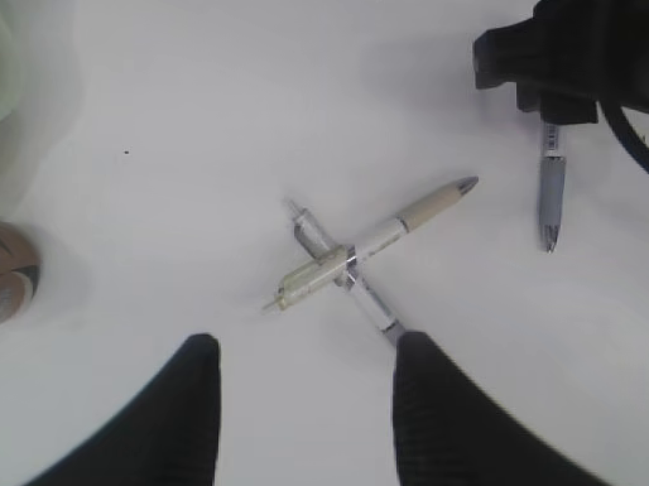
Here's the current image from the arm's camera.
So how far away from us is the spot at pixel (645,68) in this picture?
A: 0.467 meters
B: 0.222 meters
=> B
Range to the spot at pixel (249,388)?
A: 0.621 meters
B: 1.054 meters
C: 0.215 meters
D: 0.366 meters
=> D
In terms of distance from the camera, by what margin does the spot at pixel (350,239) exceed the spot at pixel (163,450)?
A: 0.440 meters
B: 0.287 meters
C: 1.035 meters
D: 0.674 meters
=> B
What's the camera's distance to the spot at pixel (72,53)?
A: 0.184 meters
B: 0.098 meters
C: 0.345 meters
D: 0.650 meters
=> C
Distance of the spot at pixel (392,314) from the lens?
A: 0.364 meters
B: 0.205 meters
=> A
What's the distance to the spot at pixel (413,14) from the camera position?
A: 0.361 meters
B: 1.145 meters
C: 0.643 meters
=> A
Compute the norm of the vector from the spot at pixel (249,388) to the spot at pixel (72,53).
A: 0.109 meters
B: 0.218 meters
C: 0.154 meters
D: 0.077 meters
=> B
